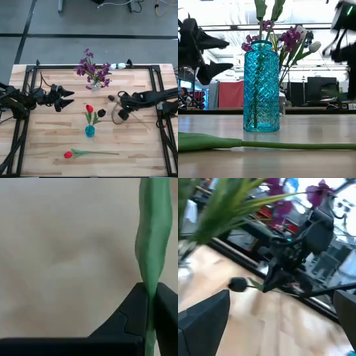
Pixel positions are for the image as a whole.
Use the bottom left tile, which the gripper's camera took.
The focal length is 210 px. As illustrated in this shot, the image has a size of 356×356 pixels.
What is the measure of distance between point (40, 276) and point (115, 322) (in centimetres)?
11.2

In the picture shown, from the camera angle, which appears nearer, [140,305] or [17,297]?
[140,305]

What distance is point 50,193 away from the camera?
165 mm

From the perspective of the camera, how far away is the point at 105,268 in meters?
0.158

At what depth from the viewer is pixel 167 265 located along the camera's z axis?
5.84 inches

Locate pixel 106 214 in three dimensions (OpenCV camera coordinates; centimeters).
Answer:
(1.3, -3.9, 15.6)

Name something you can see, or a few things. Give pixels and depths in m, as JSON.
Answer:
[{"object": "dark-headed flower", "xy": [153, 226], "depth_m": 0.093}]

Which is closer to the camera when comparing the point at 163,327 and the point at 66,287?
the point at 163,327

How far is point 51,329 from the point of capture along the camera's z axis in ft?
0.555

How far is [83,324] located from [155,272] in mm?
87

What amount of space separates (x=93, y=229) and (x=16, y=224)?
0.192 ft

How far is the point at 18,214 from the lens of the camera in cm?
17.1

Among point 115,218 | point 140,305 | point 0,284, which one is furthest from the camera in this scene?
point 0,284

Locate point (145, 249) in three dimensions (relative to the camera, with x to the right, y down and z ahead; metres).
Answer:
(0.026, -0.008, 0.094)

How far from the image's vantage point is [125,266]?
6.10 inches

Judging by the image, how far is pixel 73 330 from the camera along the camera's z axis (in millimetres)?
166

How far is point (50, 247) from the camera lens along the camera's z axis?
16.6 cm

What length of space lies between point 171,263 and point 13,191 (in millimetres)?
130
